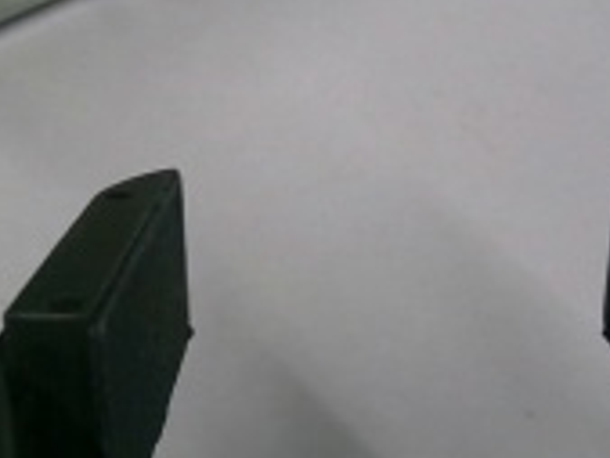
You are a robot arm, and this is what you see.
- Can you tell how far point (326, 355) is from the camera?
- Its depth is about 5.7 in.
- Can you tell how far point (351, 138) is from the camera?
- Its depth is about 6.7 in.
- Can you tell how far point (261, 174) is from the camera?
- Its depth is about 6.3 in.
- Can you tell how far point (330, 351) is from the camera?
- Its depth is about 5.7 in.
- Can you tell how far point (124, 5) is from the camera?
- Its depth is about 6.8 in.
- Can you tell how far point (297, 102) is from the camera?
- Its depth is about 6.7 in.
